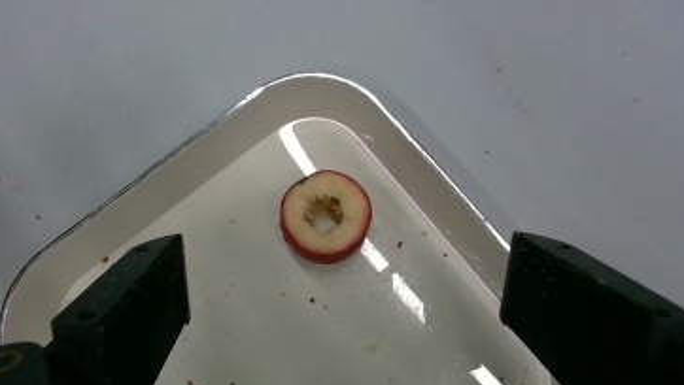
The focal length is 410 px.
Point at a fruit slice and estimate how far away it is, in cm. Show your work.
Position in the image: (325, 208)
Edge pixels: (287, 243), (364, 191)
Size in pixels = √((364 − 287)² + (243 − 191)²) = 93 px
True size ≈ 2.9 cm
Depth = focal length × true size / size in pixels = 410 × 2.9 / 93 = 12.8 cm
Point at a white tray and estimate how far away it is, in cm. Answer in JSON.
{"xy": [354, 355], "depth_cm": 13.5}
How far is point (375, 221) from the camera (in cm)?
14.3
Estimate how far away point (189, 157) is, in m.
0.144
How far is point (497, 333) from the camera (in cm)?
13.3
